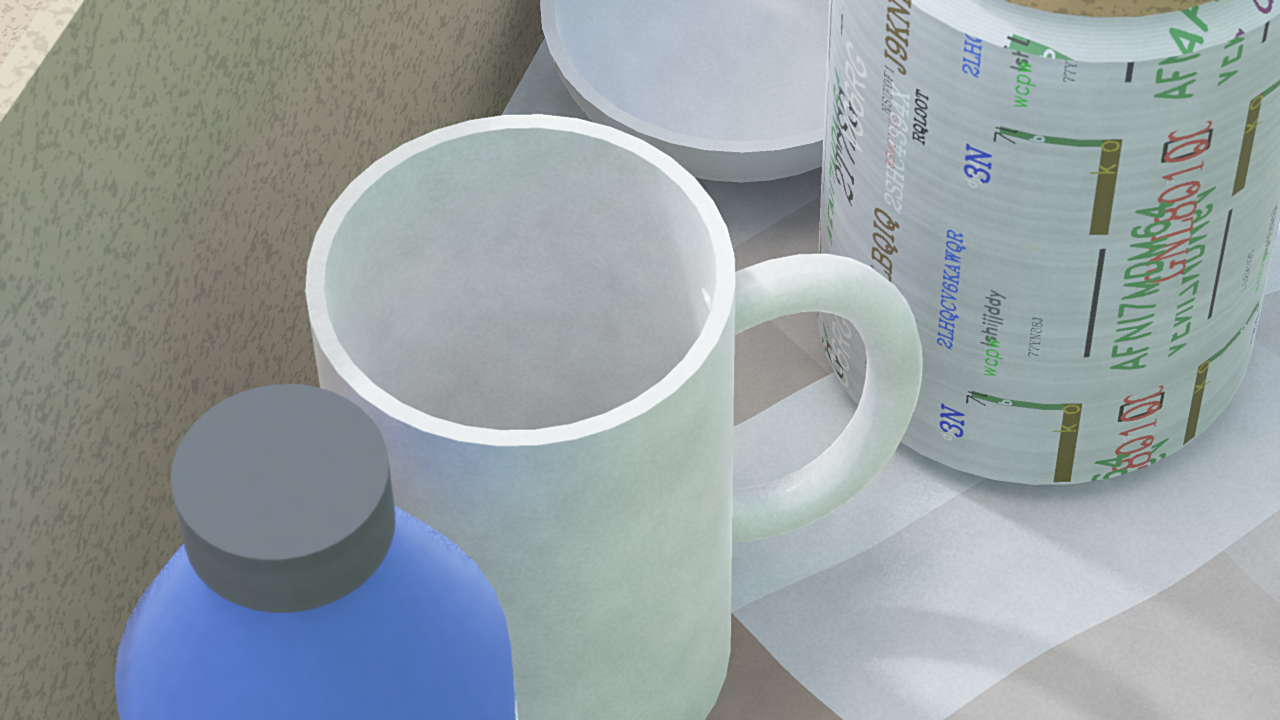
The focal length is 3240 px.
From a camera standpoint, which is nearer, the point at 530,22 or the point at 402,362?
the point at 402,362

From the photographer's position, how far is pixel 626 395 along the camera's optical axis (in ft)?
1.986

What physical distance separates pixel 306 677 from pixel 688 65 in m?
0.279

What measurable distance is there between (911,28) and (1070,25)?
0.029 metres

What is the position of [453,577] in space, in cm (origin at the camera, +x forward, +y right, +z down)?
(47.7, -2.7, 3.2)

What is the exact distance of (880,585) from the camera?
0.626m

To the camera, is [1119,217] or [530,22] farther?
[530,22]

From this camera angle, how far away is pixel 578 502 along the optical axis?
20.70 inches

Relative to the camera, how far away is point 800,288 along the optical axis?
55.1 cm

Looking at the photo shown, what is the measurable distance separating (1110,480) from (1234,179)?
0.087m

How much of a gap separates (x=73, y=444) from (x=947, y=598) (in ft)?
0.591

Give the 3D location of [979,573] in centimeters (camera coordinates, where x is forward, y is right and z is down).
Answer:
(62.8, 6.6, 4.1)

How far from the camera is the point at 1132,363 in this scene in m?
0.605

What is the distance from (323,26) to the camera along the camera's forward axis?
0.587 meters

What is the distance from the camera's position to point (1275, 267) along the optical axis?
67.4 cm

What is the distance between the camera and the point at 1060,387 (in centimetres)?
60.9

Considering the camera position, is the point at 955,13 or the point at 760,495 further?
the point at 760,495
